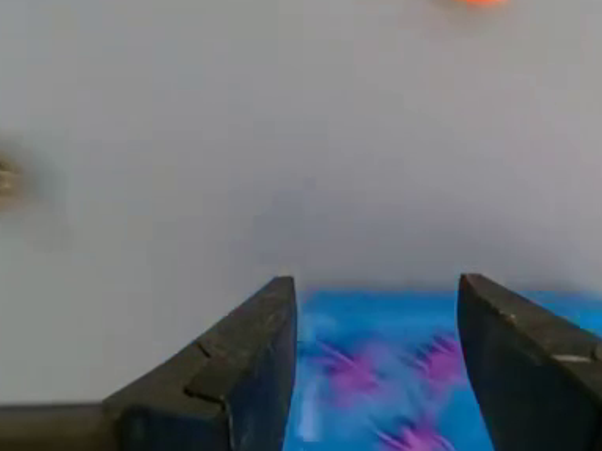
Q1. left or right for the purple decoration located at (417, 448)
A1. right

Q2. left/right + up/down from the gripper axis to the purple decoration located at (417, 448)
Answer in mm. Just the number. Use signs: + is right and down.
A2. 26, 102

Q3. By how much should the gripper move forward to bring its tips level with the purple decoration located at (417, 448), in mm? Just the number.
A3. 63

